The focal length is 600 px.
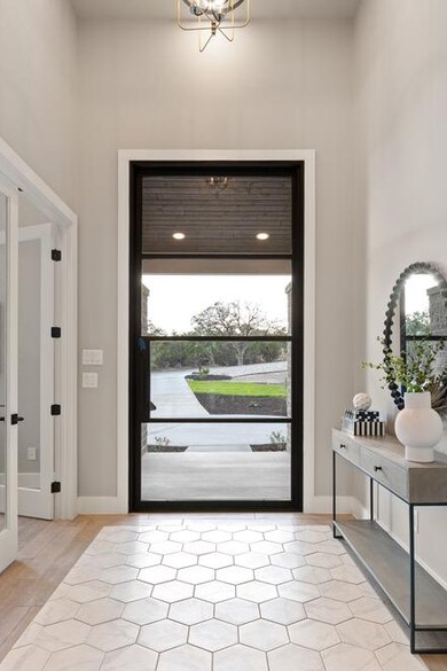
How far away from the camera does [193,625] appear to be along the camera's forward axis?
251 centimetres

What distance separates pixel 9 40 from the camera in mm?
3168

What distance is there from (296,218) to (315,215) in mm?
167

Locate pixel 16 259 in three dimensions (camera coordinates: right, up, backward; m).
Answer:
(-1.16, 0.42, -3.39)

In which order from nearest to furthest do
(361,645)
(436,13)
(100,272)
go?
(361,645)
(436,13)
(100,272)

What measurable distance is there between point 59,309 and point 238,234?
146 cm

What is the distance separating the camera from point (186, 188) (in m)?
4.67

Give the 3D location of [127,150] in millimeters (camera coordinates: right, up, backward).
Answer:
(-708, 1361, -4517)

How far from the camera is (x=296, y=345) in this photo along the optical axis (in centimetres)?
455

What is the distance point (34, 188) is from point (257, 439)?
2385 millimetres

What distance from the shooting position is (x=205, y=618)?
257 centimetres

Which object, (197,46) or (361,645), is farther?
(197,46)

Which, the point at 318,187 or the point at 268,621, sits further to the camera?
the point at 318,187

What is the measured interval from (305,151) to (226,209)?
72cm

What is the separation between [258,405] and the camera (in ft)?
15.1

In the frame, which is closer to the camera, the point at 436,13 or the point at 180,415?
the point at 436,13

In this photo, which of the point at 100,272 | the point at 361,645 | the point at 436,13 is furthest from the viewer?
the point at 100,272

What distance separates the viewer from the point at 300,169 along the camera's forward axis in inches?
180

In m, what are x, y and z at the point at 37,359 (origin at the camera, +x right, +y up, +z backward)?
(-1.29, -0.17, -4.18)

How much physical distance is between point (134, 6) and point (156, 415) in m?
2.99

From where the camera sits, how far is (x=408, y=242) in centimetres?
331

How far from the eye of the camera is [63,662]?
2209 mm

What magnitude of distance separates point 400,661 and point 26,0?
3.78 m
